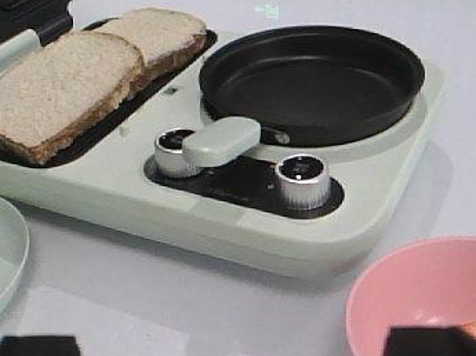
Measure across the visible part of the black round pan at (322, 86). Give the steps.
Actual span ≈ 15.7 cm
Opposite edges: (200, 86), (421, 86)
Span in pixels = 421 − 200 = 221 px
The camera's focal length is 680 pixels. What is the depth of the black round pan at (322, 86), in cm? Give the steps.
Distance from the camera = focal length × actual span ÷ span in pixels = 680 × 15.7 ÷ 221 = 48.3 cm
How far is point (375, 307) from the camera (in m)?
0.352
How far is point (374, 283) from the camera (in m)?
0.352
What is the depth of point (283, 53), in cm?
56.7
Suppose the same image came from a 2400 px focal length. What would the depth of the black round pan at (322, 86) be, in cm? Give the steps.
Distance from the camera = focal length × actual span ÷ span in pixels = 2400 × 15.7 ÷ 221 = 170.5 cm
